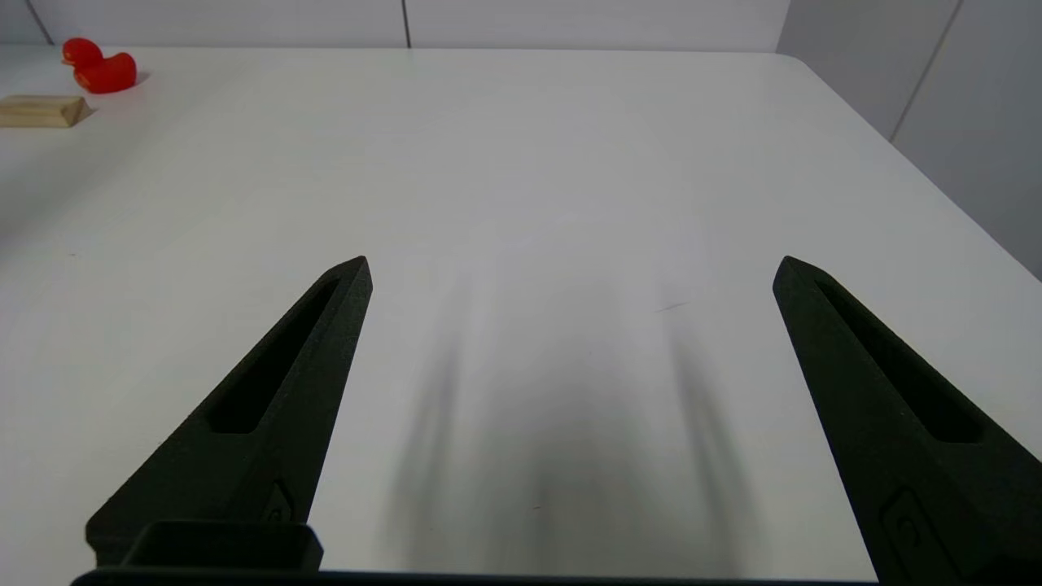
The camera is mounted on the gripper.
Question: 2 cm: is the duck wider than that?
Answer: Yep.

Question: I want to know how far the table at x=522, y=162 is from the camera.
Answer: 38.9 cm.

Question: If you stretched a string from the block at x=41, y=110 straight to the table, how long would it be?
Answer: 37.7 cm.

